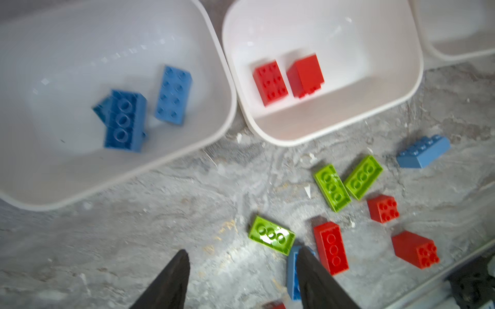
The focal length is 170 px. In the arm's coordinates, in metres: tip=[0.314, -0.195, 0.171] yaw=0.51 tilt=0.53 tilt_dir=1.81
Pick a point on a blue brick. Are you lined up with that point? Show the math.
Blue brick: pixel (178, 79)
Spot straight below the gripper: (226, 200)
Gap right in the image ≈ -0.062 m
Gap up in the image ≈ 0.147 m
Image right, in the arm's axes = (cos(yaw), sin(yaw)) = (cos(0.51), sin(0.51)) = (0.873, 0.488)
Image up, in the arm's axes = (-sin(yaw), cos(yaw)) = (-0.488, 0.873)
Move = gap right * image right + gap up * image up = -0.062 * (0.873, 0.488) + 0.147 * (-0.488, 0.873) = (-0.126, 0.098) m
New position = tip + move = (0.314, -0.195) + (-0.126, 0.098) = (0.188, -0.097) m
Length of the move = sqrt((-0.126)^2 + 0.098^2) = 0.160 m
Lined up (within 0.02 m)? 0.160 >= 0.02, so no
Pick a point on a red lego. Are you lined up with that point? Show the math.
Red lego: pixel (415, 248)
Spot straight below the gripper: (226, 200)
Gap right in the image ≈ 0.276 m
Gap up in the image ≈ -0.067 m
Image right, in the arm's axes = (cos(yaw), sin(yaw)) = (cos(0.51), sin(0.51)) = (0.873, 0.488)
Image up, in the arm's axes = (-sin(yaw), cos(yaw)) = (-0.488, 0.873)
Move = gap right * image right + gap up * image up = 0.276 * (0.873, 0.488) + (-0.067) * (-0.488, 0.873) = (0.274, 0.076) m
New position = tip + move = (0.314, -0.195) + (0.274, 0.076) = (0.588, -0.119) m
Length of the move = sqrt(0.274^2 + 0.076^2) = 0.284 m
Lined up (within 0.02 m)? 0.284 >= 0.02, so no
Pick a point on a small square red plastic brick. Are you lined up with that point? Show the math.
Small square red plastic brick: pixel (267, 75)
Spot straight below the gripper: (226, 200)
Gap right in the image ≈ 0.054 m
Gap up in the image ≈ 0.161 m
Image right, in the arm's axes = (cos(yaw), sin(yaw)) = (cos(0.51), sin(0.51)) = (0.873, 0.488)
Image up, in the arm's axes = (-sin(yaw), cos(yaw)) = (-0.488, 0.873)
Move = gap right * image right + gap up * image up = 0.054 * (0.873, 0.488) + 0.161 * (-0.488, 0.873) = (-0.031, 0.167) m
New position = tip + move = (0.314, -0.195) + (-0.031, 0.167) = (0.283, -0.028) m
Length of the move = sqrt((-0.031)^2 + 0.167^2) = 0.170 m
Lined up (within 0.02 m)? 0.170 >= 0.02, so no
